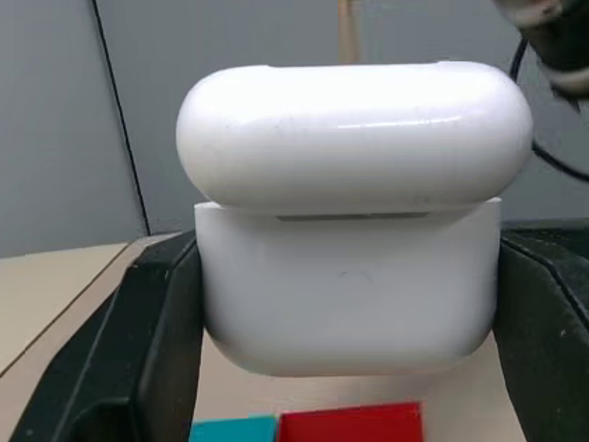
> Please work out how wide the case is. (in cm)
4.8 centimeters
> Please report the distance between the lens and the case. (in cm)
8.4 centimeters
